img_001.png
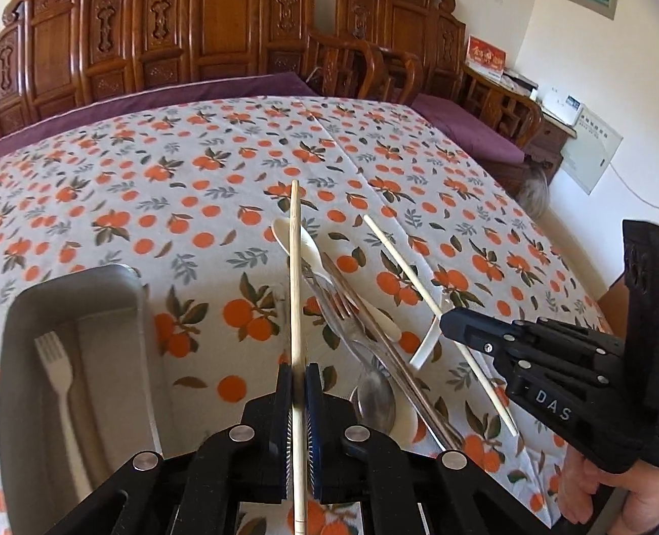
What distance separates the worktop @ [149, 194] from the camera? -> 320 mm.
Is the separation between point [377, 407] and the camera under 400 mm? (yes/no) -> Yes.
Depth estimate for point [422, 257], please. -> 328 mm.
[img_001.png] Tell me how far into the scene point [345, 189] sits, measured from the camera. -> 384 mm.
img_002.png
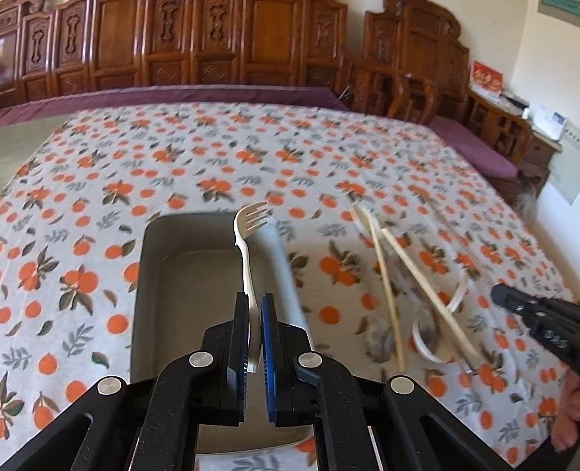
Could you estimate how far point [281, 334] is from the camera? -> 90 mm.
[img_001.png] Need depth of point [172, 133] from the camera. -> 427 mm.
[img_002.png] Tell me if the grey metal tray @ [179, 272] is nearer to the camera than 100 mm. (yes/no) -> No.
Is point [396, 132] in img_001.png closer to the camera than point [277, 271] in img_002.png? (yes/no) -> No.
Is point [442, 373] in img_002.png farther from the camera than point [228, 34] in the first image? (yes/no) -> No.
